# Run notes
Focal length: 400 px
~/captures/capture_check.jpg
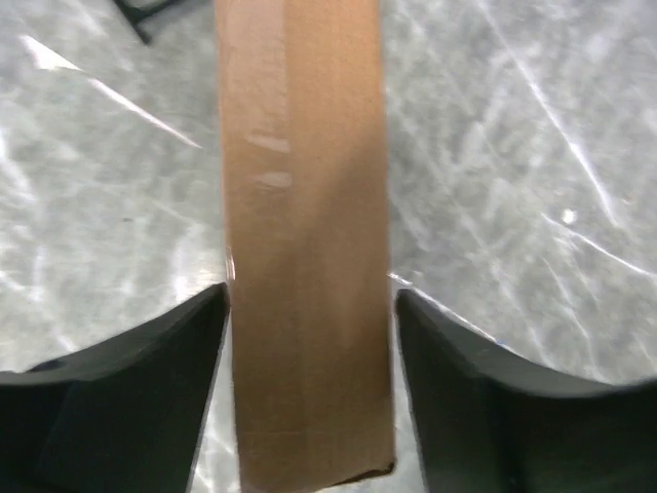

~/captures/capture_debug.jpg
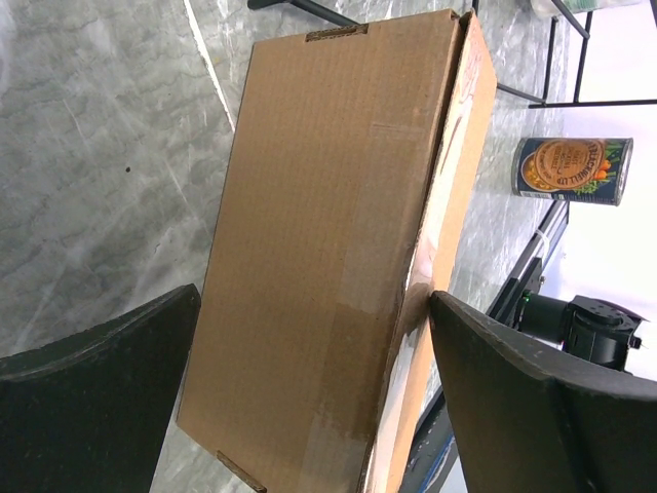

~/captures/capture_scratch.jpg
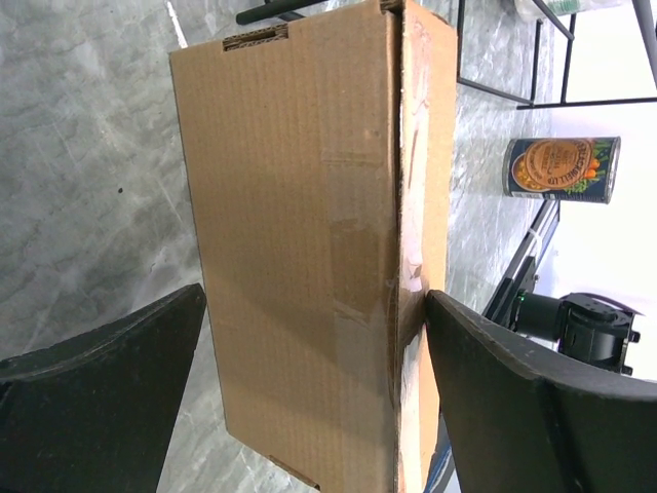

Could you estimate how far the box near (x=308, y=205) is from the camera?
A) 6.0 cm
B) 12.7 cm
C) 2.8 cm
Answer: B
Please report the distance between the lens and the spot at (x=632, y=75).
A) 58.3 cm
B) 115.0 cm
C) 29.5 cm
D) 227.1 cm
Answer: A
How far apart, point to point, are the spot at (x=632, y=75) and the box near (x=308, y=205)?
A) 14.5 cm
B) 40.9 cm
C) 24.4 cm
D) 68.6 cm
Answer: D
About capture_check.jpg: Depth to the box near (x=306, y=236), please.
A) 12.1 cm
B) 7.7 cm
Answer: A
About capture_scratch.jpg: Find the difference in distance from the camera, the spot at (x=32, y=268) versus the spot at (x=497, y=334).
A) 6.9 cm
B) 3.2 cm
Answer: B
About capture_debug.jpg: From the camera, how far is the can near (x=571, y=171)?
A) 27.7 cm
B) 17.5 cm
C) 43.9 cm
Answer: C
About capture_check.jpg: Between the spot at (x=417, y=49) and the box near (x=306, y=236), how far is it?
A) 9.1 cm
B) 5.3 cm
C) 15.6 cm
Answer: C
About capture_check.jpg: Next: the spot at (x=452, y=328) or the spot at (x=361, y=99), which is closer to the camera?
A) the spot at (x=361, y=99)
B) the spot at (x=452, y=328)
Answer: B
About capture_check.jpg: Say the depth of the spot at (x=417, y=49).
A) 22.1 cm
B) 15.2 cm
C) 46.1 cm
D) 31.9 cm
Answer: A
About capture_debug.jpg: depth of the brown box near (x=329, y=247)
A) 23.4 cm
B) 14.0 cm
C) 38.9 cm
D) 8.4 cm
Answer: B
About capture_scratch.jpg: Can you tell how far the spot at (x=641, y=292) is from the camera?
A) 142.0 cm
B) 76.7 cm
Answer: B
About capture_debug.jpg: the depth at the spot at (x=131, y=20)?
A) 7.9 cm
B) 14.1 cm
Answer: B
